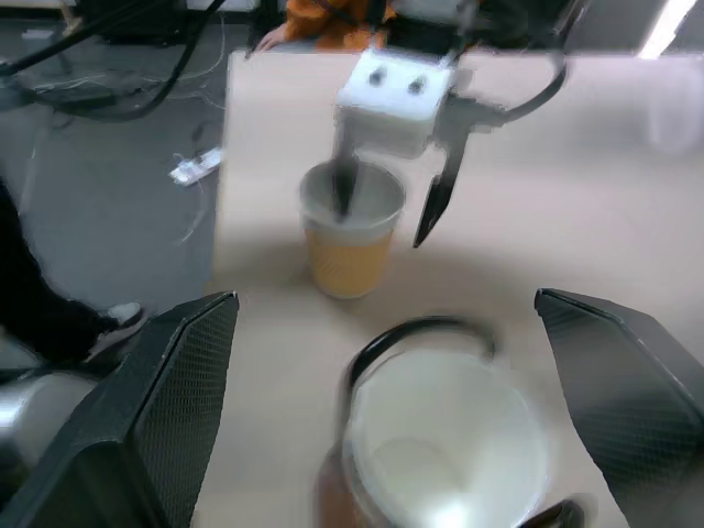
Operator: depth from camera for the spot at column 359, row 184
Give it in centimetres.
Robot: About 28.9 centimetres from the camera.
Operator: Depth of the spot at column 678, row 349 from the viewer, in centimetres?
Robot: The spot at column 678, row 349 sits about 6.9 centimetres away.
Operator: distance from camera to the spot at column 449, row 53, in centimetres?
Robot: The camera is 21.8 centimetres from the spot at column 449, row 53.
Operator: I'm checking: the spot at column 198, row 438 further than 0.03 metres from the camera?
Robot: Yes
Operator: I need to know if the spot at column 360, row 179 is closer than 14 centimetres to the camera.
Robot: No
